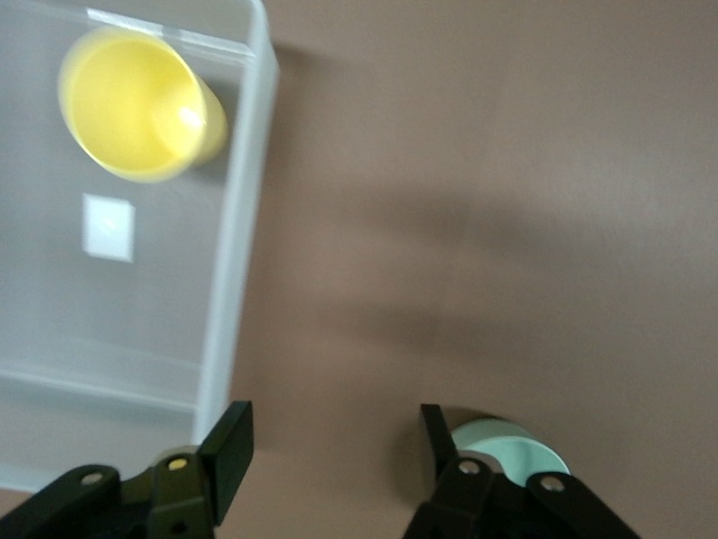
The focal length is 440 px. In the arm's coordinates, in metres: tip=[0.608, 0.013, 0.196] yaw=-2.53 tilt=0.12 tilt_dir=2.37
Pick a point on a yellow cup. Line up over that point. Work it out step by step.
Yellow cup: pixel (140, 112)
Going straight down, the gripper lands at: (344, 300)
Offset right in the picture ~ -0.139 m
Offset up in the picture ~ 0.145 m
Picture right, in the arm's axes = (cos(yaw), sin(yaw)) = (cos(-2.53), sin(-2.53)) = (-0.819, -0.574)
Picture up, in the arm's axes = (-sin(yaw), cos(yaw)) = (0.574, -0.819)
Move = offset right * picture right + offset up * picture up = -0.139 * (-0.819, -0.574) + 0.145 * (0.574, -0.819) = (0.197, -0.039) m
New position = tip + move = (0.608, 0.013) + (0.197, -0.039) = (0.805, -0.026) m
Length of the move = sqrt(0.197**2 + (-0.039)**2) = 0.201 m
Already lined up (within 0.02 m)? 0.201 >= 0.02, so no
